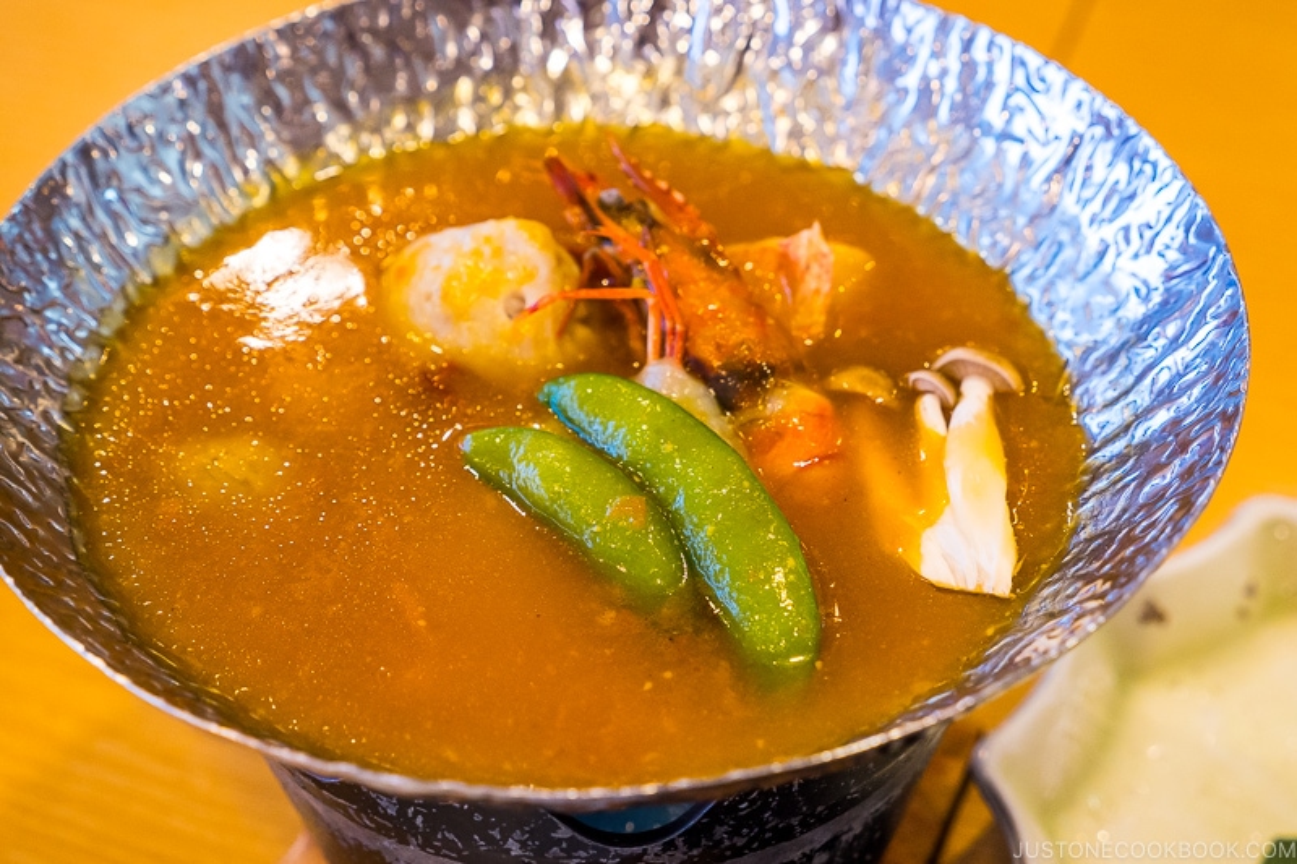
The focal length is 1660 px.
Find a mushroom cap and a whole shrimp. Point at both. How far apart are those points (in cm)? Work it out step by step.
Mushroom cap: pixel (980, 368), depth ~ 30.5 cm
Whole shrimp: pixel (694, 315), depth ~ 31.2 cm
Gap across the image ~ 5.3 cm
Depth gap = 31.2 - 30.5 = 0.7 cm
Total distance = sqrt(gap across the image**2 + depth gap**2) = sqrt(5.3**2 + 0.7**2) = 5.3 cm
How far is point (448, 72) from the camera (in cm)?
37.5
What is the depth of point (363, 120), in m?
0.367
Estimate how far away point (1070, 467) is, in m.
0.289
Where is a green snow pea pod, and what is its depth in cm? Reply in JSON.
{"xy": [706, 513], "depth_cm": 26.9}
